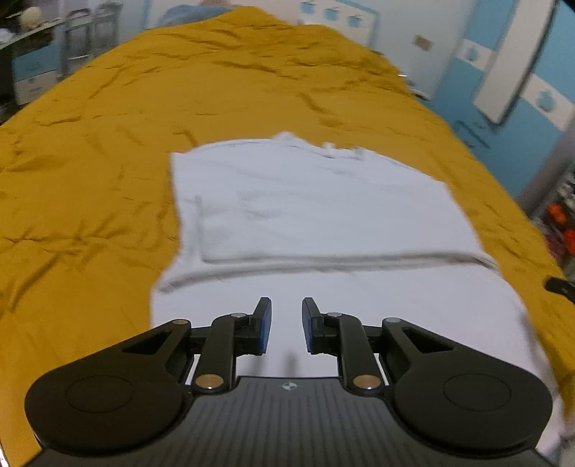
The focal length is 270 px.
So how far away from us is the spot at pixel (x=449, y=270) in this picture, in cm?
about 32.1 centimeters
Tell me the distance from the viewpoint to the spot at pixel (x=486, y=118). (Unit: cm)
about 136.2 centimeters
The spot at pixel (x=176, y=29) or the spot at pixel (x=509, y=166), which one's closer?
the spot at pixel (x=176, y=29)
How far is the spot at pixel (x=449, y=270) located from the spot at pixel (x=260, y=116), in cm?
about 45.3 centimeters
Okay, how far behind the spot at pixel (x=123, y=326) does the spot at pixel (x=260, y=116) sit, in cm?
about 32.6 centimeters
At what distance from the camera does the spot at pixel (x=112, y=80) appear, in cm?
about 52.6 centimeters
